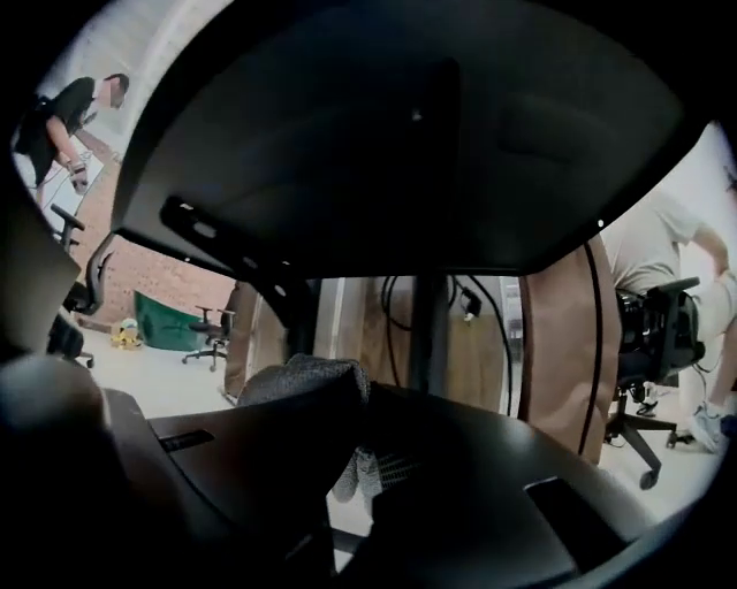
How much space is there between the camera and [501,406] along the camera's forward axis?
207 millimetres

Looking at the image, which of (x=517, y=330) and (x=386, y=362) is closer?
(x=517, y=330)

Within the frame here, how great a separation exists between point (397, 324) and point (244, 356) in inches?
27.13

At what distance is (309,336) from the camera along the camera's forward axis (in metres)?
0.252

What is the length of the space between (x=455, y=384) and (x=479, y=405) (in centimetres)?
5.4

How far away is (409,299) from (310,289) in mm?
187

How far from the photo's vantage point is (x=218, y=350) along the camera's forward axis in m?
1.628

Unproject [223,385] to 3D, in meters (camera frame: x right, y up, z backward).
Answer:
(-0.708, -0.465, -0.641)

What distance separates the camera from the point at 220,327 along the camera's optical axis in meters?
1.616

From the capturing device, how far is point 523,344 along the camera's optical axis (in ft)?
0.724

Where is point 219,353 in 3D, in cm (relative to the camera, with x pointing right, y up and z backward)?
(-177.2, -74.4, -162.3)

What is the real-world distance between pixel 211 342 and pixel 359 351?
2225 millimetres

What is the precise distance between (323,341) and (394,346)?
174 millimetres

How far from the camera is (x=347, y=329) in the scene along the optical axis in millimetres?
379

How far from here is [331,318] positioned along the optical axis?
0.403 meters

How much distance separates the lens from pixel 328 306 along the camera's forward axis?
1.361 ft

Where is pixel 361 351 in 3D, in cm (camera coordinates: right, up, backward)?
(-1.6, -12.5, -35.0)

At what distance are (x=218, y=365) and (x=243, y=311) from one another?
1567mm

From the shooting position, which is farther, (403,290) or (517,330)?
(403,290)

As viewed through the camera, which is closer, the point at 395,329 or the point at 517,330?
the point at 517,330

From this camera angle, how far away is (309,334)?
25.3 cm
